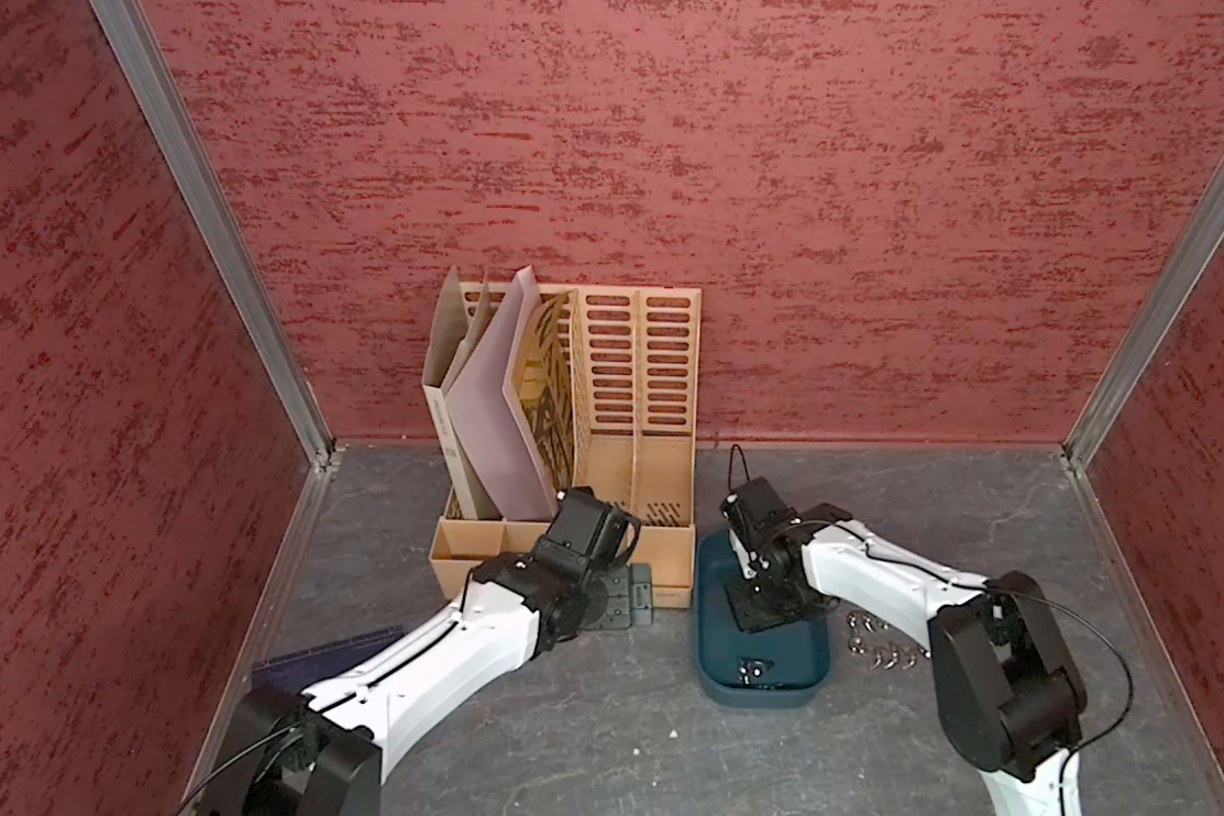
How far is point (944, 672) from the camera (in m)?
0.59
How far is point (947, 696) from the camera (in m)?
0.60
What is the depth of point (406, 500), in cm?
116.8
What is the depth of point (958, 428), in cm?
125.4
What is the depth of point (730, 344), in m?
1.12
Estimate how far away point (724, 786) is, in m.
0.90
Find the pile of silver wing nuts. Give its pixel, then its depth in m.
(746, 670), 0.979 m
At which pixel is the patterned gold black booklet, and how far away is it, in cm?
(547, 381), 103.3 cm
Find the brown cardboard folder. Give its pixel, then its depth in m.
(454, 323), 0.985 m
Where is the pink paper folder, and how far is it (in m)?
(508, 462), 1.024 m
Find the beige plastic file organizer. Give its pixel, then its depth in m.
(606, 382), 1.178 m
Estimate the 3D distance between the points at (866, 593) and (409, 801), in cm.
55.8
